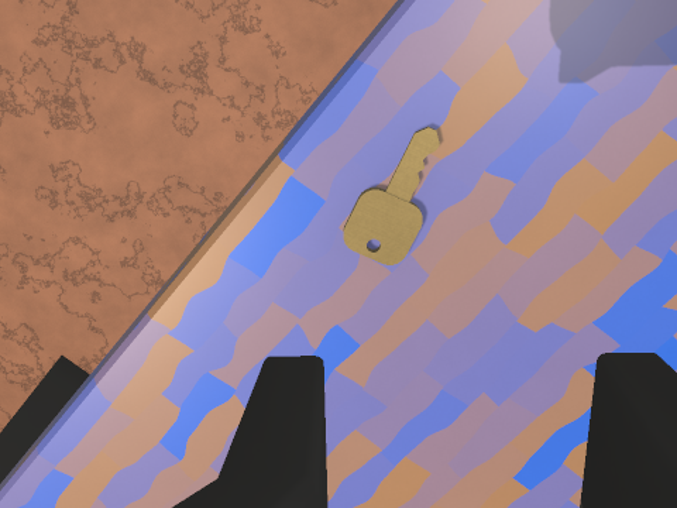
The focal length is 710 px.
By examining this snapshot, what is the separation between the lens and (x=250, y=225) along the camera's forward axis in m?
0.204

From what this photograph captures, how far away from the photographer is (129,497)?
0.236 metres

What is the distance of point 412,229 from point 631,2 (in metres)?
0.080

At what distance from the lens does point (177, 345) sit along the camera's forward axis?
8.53 inches

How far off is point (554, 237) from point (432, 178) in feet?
0.129

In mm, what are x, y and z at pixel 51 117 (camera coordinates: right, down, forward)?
(-423, -201, 1037)

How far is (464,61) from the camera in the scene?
18.9 cm

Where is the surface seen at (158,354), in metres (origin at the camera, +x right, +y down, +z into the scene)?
(-0.055, 0.031, 0.218)

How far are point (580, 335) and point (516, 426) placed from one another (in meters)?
0.036

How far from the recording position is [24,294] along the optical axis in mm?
1131

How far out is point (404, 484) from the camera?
0.765 ft

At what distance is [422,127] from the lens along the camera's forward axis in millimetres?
194

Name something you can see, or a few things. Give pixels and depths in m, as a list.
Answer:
- key (391,206): 0.199 m

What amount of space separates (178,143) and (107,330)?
33.8 cm

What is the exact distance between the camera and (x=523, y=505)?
0.236 meters
